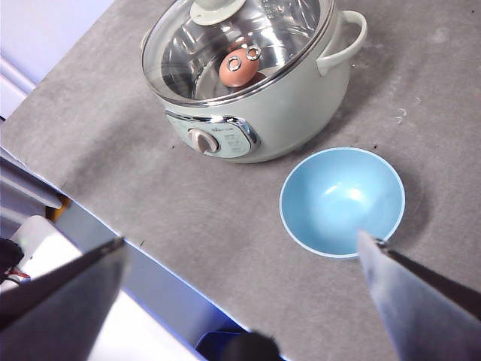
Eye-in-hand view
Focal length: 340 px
<question>To tow the blue bowl at 343,191 closer to the centre of the photo, which side of it should the rope be tied to, right or left?</question>
<answer>left</answer>
<question>For someone facing the lens head-on, which arm, right or left, would have to reach across their body to touch the blue bowl at 343,191?</question>
<answer>right</answer>
